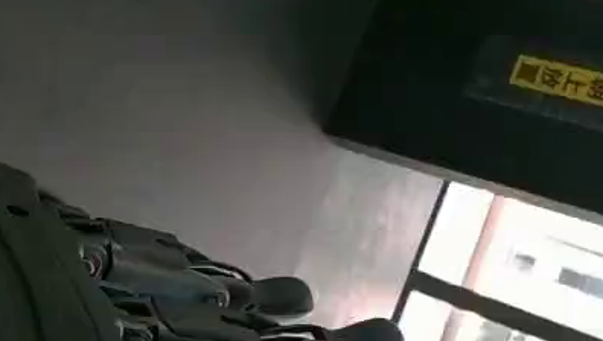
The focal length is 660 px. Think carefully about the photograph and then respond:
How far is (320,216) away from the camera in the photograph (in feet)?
1.706

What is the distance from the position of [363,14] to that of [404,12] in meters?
0.030

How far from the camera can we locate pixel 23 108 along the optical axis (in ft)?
0.867

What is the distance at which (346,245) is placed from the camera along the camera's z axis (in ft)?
1.928

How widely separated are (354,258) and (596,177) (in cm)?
28.4

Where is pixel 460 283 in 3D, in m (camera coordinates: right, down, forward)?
(0.643, 0.457, 2.587)

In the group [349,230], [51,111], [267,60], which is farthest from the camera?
[349,230]

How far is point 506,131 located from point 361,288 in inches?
12.13

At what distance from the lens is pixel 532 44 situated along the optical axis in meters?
0.405

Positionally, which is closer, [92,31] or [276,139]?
[92,31]

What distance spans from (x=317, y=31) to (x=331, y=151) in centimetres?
10.5

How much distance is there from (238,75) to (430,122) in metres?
0.131

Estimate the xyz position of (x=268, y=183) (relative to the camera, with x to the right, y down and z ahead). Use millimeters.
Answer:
(-20, 9, 432)

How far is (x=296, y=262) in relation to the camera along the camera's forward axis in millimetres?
510

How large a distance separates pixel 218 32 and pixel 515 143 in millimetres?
188

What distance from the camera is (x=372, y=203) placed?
0.609 metres

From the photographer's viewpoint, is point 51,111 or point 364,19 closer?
point 51,111

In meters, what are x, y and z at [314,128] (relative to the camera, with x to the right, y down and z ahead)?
(0.010, -0.029, 0.459)

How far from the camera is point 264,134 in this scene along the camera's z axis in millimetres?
409

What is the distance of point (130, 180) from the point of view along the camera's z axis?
1.062ft

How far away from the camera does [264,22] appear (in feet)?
1.231

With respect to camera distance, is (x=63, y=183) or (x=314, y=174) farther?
(x=314, y=174)

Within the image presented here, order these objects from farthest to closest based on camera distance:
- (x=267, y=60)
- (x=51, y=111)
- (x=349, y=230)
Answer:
(x=349, y=230) > (x=267, y=60) > (x=51, y=111)
